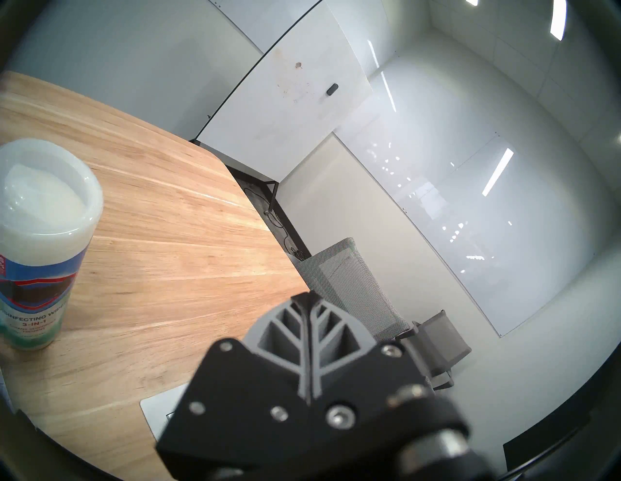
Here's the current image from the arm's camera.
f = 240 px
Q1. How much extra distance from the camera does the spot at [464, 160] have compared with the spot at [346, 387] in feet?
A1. 6.9 feet

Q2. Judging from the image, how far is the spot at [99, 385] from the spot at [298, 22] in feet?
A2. 7.1 feet

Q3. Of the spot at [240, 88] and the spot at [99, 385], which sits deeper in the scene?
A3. the spot at [240, 88]

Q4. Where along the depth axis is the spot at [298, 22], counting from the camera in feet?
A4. 5.0 feet

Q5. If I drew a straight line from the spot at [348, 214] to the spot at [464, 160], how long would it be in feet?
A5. 4.3 feet

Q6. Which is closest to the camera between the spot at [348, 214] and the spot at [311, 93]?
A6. the spot at [311, 93]

